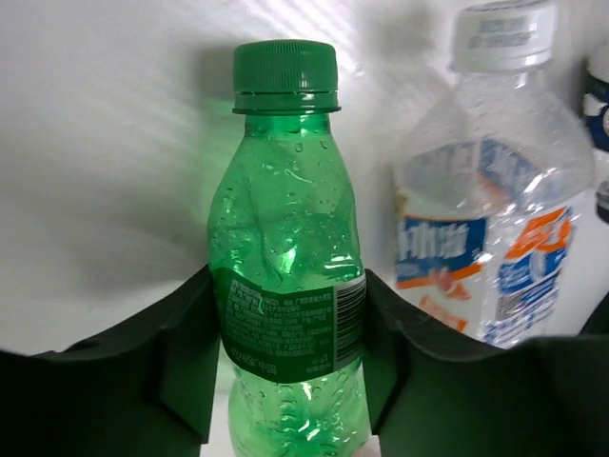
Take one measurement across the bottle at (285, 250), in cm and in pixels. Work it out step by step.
Physical span ≈ 4.7 cm
Endpoints: (210, 260), (358, 242)
Span in pixels = √((358 − 210)² + (260 − 242)²) = 149 px
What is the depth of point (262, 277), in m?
0.106
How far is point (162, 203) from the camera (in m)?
0.128
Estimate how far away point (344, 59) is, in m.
0.136
